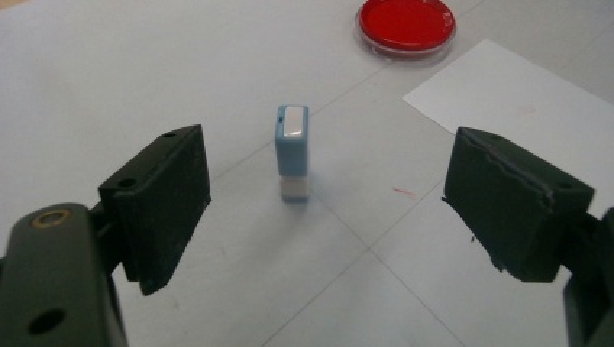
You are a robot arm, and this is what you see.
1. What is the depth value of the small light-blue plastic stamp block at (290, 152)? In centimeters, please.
Around 14.1 cm
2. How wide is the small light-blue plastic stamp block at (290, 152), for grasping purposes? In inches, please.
Around 0.5 in
